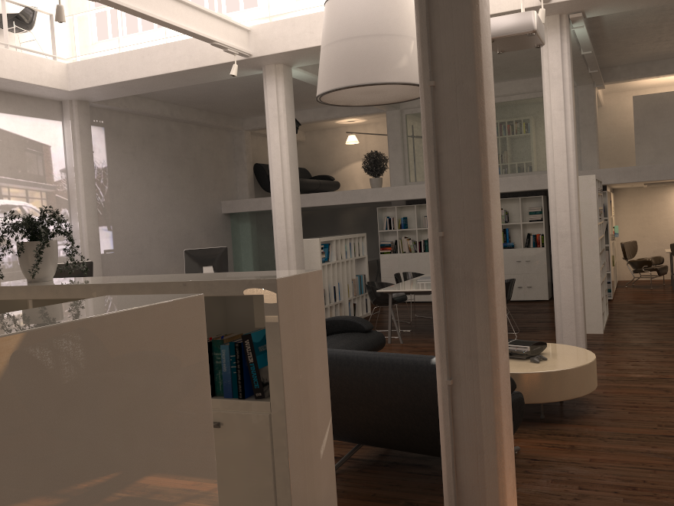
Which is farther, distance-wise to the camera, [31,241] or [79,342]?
[31,241]

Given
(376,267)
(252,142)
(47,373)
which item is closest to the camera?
(47,373)

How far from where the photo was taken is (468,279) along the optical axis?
4265 mm

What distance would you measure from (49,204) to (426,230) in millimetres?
8907

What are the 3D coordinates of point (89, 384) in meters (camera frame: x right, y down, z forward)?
(-0.83, 0.44, 2.29)

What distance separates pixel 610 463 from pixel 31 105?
12.1m

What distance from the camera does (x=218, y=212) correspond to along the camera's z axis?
18854 mm

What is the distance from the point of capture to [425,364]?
5042mm

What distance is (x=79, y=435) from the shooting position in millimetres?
2241

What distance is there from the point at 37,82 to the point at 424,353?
834 cm

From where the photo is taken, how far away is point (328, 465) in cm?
393

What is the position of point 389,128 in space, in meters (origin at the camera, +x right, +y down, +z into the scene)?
(1.39, -3.25, 17.75)

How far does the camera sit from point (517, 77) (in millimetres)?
16017

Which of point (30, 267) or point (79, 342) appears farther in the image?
point (30, 267)

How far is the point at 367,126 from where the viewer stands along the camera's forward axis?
2220cm

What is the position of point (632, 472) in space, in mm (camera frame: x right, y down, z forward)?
(2398, 1782, 5499)

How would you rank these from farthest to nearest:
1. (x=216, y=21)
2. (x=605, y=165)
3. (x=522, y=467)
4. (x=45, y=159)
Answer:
(x=605, y=165)
(x=45, y=159)
(x=216, y=21)
(x=522, y=467)

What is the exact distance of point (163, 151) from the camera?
55.1 ft

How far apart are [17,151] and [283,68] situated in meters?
5.37

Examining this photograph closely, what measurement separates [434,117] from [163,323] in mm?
2352

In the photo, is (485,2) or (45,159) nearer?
(485,2)

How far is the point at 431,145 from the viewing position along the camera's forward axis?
4.31 meters

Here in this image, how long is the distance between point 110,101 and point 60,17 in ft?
24.2
